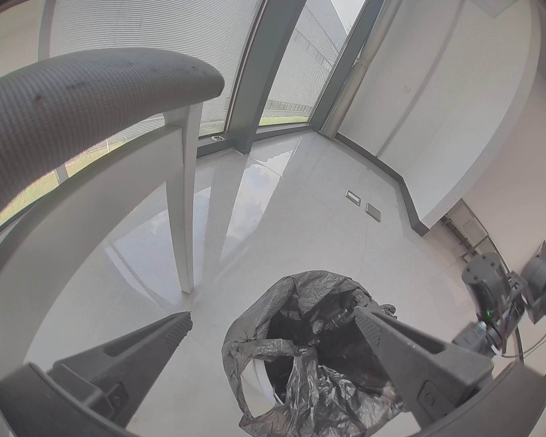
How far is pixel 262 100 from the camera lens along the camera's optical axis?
0.780 metres

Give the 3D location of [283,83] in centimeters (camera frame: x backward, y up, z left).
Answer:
(-109.0, 97.8, -8.0)

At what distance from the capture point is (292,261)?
578mm

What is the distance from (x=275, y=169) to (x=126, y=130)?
2.407 ft

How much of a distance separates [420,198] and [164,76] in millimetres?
1883

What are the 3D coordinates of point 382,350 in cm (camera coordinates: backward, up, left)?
(-6.0, -6.0, -5.1)

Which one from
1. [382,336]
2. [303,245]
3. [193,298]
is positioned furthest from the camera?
[303,245]

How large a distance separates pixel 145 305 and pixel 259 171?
76.1 centimetres

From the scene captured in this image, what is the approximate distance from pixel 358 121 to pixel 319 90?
67.8 centimetres

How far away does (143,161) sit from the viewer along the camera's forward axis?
0.100 meters

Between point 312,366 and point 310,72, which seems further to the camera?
point 310,72

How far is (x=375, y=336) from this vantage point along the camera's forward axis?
2.68 inches

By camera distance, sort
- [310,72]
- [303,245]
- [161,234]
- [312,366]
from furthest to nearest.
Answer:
1. [310,72]
2. [303,245]
3. [161,234]
4. [312,366]

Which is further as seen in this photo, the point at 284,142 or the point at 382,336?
the point at 284,142

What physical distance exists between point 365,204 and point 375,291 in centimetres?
67.7

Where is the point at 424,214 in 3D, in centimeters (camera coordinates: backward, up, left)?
(-114.8, 4.6, -120.8)

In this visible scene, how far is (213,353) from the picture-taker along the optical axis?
31.6 cm

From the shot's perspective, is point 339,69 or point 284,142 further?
point 339,69

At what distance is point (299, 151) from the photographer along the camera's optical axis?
4.333ft

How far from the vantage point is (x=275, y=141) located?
1284 millimetres

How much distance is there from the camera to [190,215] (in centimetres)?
23.2

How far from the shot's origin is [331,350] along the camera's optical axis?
0.259 meters

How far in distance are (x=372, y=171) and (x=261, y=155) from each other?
4.665ft
